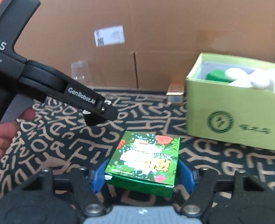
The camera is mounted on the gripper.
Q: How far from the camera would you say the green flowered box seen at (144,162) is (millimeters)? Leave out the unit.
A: 113
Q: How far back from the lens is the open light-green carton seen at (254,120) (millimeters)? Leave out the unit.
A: 164
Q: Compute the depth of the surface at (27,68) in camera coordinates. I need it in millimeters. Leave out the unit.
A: 100
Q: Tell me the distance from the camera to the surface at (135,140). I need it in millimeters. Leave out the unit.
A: 132
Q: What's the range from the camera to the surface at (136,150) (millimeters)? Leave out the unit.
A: 124
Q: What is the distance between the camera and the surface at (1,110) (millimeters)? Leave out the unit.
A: 105
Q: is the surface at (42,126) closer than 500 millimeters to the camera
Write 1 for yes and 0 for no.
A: 1
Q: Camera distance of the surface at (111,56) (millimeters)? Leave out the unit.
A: 371
